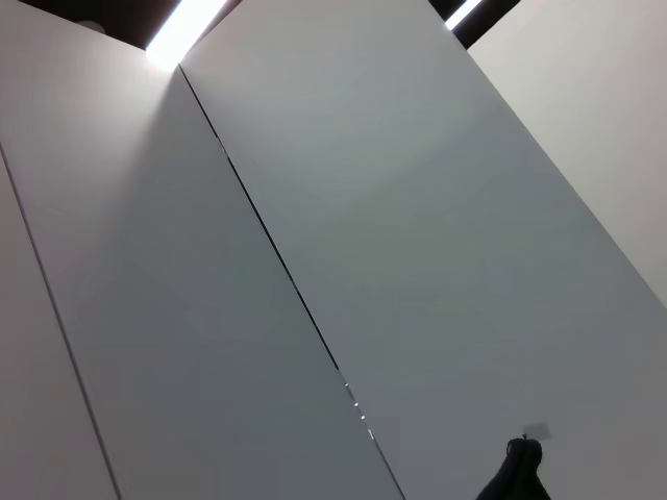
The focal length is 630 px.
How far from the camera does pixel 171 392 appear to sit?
590mm

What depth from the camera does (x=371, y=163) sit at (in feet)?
2.703

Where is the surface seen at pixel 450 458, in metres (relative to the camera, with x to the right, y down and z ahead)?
(0.140, 0.233, 0.719)

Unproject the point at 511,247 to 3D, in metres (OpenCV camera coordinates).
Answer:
(0.206, -0.006, 0.712)

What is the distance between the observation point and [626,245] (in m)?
1.269

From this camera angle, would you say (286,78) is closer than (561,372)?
No

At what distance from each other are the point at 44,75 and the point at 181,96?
10.14 inches

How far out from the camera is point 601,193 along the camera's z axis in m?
1.300

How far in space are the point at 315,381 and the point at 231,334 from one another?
12.9 cm

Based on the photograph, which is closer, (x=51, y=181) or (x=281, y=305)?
(x=51, y=181)

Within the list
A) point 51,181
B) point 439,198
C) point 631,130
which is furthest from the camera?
point 631,130

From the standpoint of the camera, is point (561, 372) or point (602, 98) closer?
point (561, 372)

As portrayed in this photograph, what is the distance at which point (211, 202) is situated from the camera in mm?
829

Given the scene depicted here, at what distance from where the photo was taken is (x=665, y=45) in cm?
125.8

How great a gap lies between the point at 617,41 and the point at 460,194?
0.790 m

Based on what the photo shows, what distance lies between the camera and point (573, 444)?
65.1 cm

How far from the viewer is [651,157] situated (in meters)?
1.259

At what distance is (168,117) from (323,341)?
0.374 m

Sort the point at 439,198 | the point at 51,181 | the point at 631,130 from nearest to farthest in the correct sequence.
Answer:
the point at 51,181 < the point at 439,198 < the point at 631,130

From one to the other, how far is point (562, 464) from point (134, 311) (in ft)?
1.493

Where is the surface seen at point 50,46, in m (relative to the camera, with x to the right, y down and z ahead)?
(-0.326, -0.244, 0.758)

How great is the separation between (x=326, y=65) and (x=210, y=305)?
0.387 m

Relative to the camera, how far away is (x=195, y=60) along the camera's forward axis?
1.018 meters
